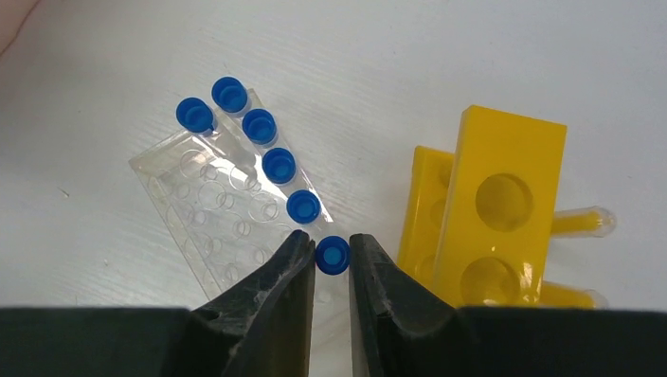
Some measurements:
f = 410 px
**Question:** So how far is point (395, 204) from point (209, 53)? (Unit: cm) Write numbers in words.
**Answer:** Fifteen centimetres.

**Question:** Give me the depth of point (25, 236). (Unit: cm) Write numbers in words.
**Answer:** Twenty-four centimetres.

**Question:** Point (508, 32) is how far from the camera? (Unit: cm) Write numbers in words.
**Answer:** Twenty-six centimetres.

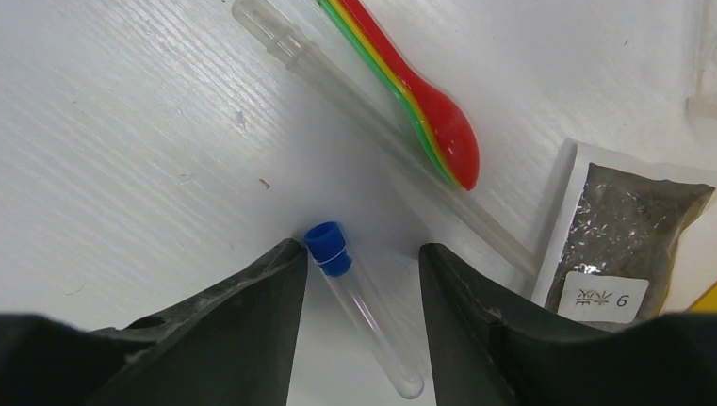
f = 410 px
**Question:** So how far is point (704, 198) from point (346, 246)? (Unit: cm) Write numbers in words.
**Answer:** Thirteen centimetres.

**Question:** Give me the depth of point (45, 22). (Unit: cm) Write numbers in words.
**Answer:** Twelve centimetres.

**Question:** Point (256, 117) is how far from the camera? (Unit: cm) Write numbers in words.
**Answer:** Thirteen centimetres.

